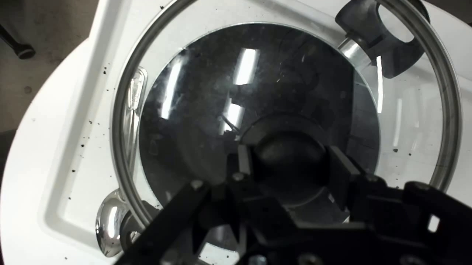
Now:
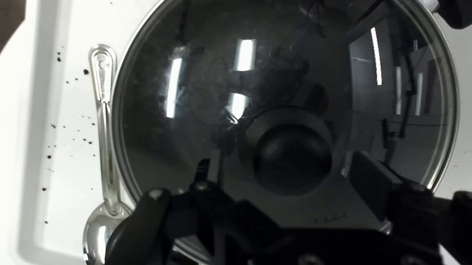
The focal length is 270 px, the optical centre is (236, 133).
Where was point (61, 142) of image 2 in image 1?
[94, 135]
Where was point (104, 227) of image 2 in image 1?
[115, 208]
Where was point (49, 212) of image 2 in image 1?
[74, 191]
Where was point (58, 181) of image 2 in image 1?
[85, 166]
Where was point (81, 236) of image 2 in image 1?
[96, 212]
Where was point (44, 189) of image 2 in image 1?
[73, 171]
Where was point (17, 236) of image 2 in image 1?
[46, 206]
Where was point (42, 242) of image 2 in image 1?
[63, 214]
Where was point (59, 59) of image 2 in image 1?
[104, 72]
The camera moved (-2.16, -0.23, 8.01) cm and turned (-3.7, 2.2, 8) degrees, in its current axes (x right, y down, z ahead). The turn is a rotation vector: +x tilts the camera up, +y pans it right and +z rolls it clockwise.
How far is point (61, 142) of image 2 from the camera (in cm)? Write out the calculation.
Same point in image 1: (94, 135)
Lens distortion: small
With the camera's turn undone = (94, 135) rotated by (3.7, -2.2, -8) degrees = (81, 138)
Disparity in x = 81 − 61 = 20 px
Pixels from centre = 81 − 236 = -155 px
Depth = (focal length × move right − pixels from centre × move ahead) ÷ disparity = (270 × (-2.16) − (-155) × 8.01) ÷ 20 = (-583.2 − (-1241.55)) ÷ 20 = 658.35 ÷ 20 = 32.9 cm
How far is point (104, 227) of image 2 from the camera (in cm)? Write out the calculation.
Same point in image 1: (115, 208)
Lens distortion: small
With the camera's turn undone = (115, 208) rotated by (3.7, -2.2, -8) degrees = (115, 207)
Disparity in y = 207 − 227 = -20 px
Pixels from centre = 207 − 133 = 74 px
Depth = (focal length × move down − pixels from centre × move ahead) ÷ disparity = (270 × (-0.23) − 74 × 8.01) ÷ (-20) = (-62.1 − 592.74) ÷ (-20) = -654.84 ÷ (-20) = 32.7 cm
